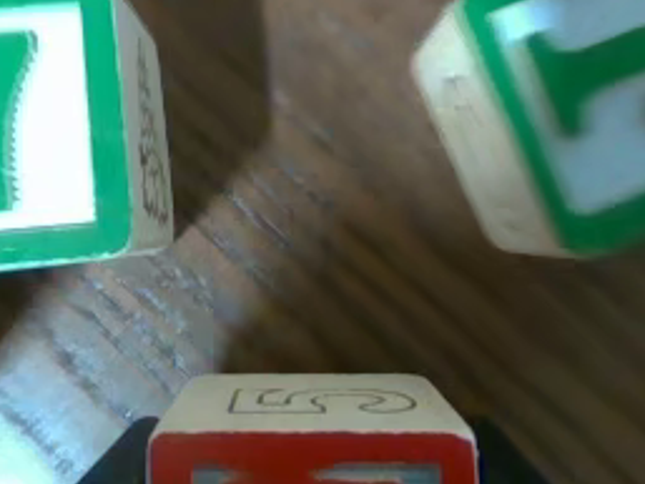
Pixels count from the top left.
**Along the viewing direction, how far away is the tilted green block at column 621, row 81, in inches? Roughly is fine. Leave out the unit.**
3

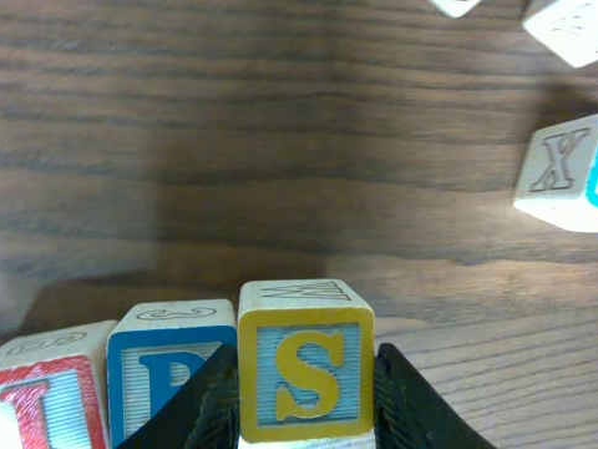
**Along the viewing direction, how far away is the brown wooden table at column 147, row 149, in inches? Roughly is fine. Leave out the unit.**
5

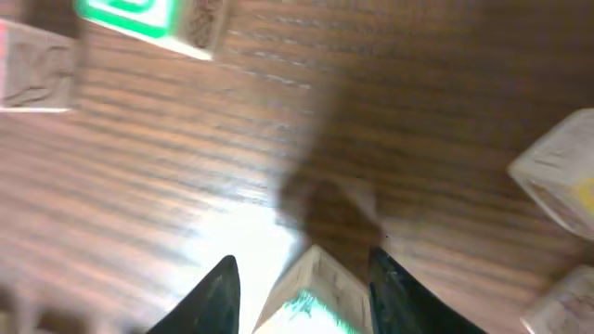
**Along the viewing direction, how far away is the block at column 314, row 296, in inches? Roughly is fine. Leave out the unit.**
4

